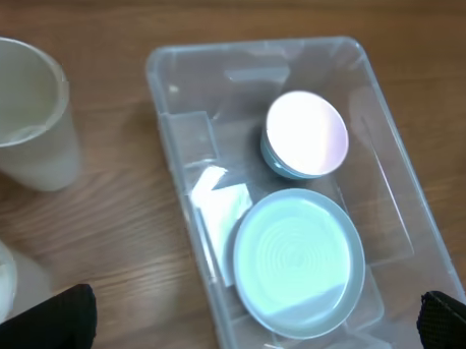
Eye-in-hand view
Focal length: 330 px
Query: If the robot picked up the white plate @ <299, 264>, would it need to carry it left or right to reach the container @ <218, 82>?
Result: Left
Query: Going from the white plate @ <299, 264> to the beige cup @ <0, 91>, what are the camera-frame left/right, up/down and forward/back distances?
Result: Left 0.283 meters, then up 0.189 meters, then back 0.155 meters
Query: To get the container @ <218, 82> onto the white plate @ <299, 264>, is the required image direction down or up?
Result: Down
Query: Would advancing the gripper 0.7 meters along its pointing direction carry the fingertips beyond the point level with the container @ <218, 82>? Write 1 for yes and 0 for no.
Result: 1
